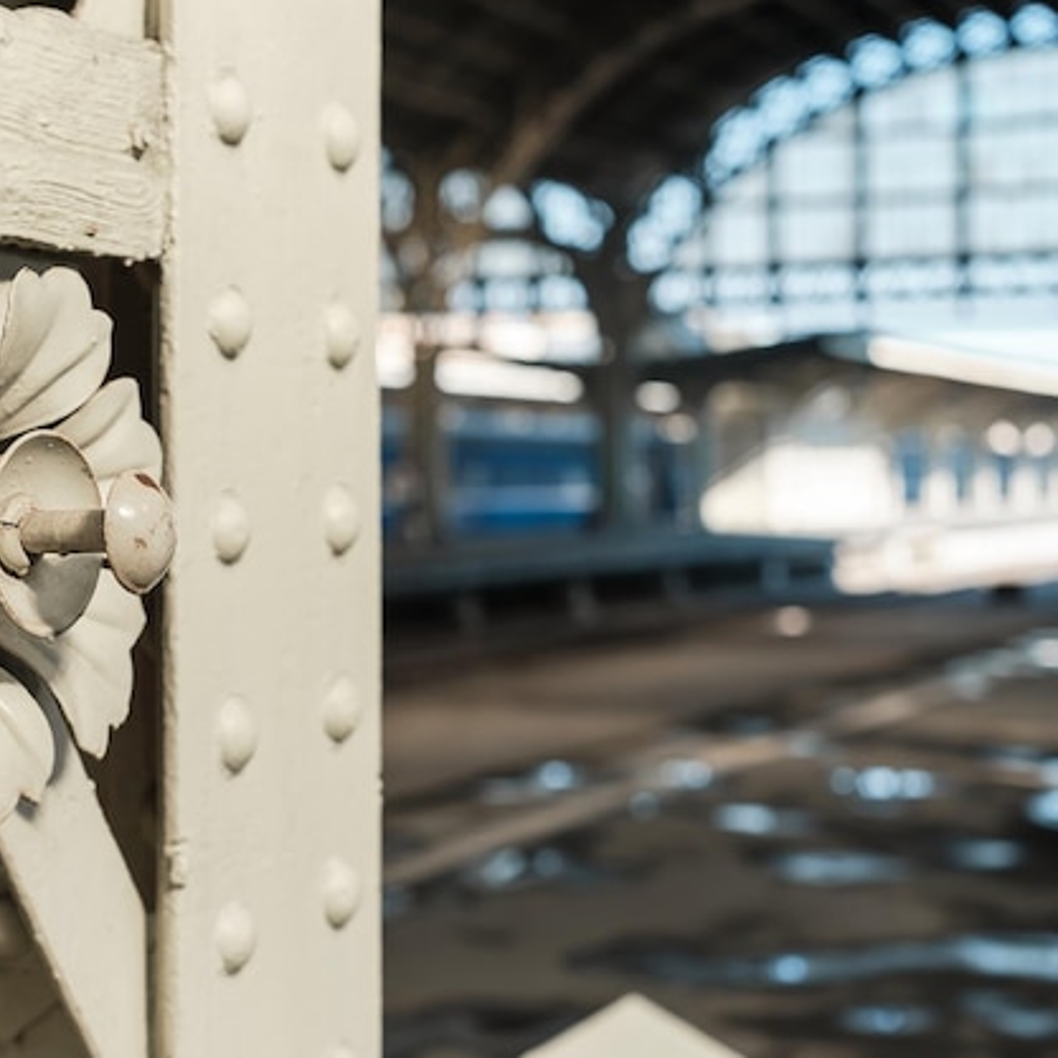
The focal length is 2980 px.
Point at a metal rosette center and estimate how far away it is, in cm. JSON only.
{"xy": [1, 526], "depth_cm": 90.8}
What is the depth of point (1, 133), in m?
0.964
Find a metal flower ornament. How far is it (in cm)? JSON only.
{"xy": [1, 529], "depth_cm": 90.8}
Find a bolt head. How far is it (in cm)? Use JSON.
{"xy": [138, 531], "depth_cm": 89.6}
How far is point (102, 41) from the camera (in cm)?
100.0
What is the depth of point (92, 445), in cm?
96.9
